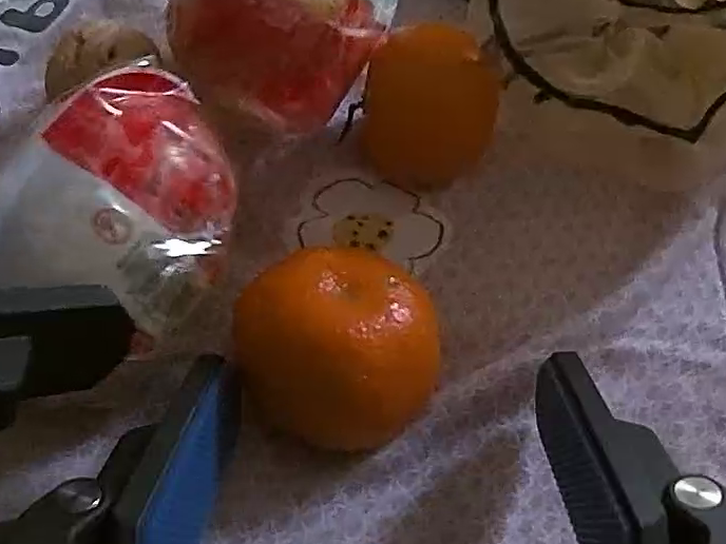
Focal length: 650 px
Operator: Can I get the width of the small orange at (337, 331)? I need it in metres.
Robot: About 0.039 m.
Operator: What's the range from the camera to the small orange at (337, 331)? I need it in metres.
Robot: Estimated at 0.113 m.
